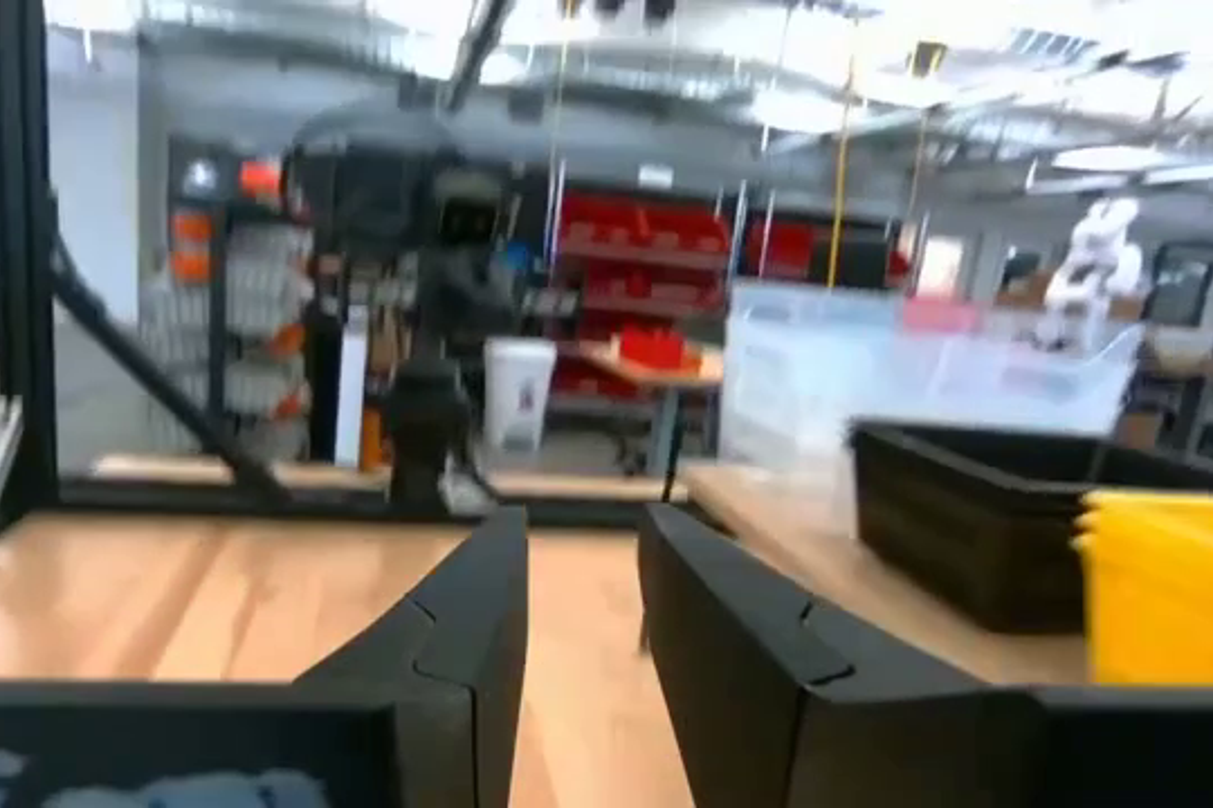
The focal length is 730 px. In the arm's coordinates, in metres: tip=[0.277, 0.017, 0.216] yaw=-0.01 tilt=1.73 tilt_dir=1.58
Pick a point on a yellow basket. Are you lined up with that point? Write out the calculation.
Yellow basket: pixel (1153, 542)
Spot straight below the gripper: below the image
Offset right in the image ~ 0.180 m
Offset up in the image ~ 0.095 m
Image right, in the arm's axes = (cos(yaw), sin(yaw)) = (cos(-0.01), sin(-0.01)) = (1.000, -0.010)
Image up, in the arm's axes = (-sin(yaw), cos(yaw)) = (0.010, 1.000)
Move = offset right * image right + offset up * image up = 0.180 * (1.000, -0.010) + 0.095 * (0.010, 1.000) = (0.181, 0.093) m
Goal = tip + move = (0.277, 0.017) + (0.181, 0.093) = (0.458, 0.110) m
Length of the move = sqrt(0.181**2 + 0.093**2) = 0.203 m
Lined up (within 0.02 m)? 0.203 >= 0.02, so no
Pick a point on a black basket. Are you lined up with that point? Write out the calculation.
Black basket: pixel (969, 492)
Spot straight below the gripper: below the image
Offset right in the image ~ 0.172 m
Offset up in the image ~ 0.167 m
Image right, in the arm's axes = (cos(yaw), sin(yaw)) = (cos(-0.01), sin(-0.01)) = (1.000, -0.010)
Image up, in the arm's axes = (-sin(yaw), cos(yaw)) = (0.010, 1.000)
Move = offset right * image right + offset up * image up = 0.172 * (1.000, -0.010) + 0.167 * (0.010, 1.000) = (0.174, 0.165) m
Goal = tip + move = (0.277, 0.017) + (0.174, 0.165) = (0.451, 0.182) m
Length of the move = sqrt(0.174**2 + 0.165**2) = 0.240 m
Lined up (within 0.02 m)? 0.240 >= 0.02, so no
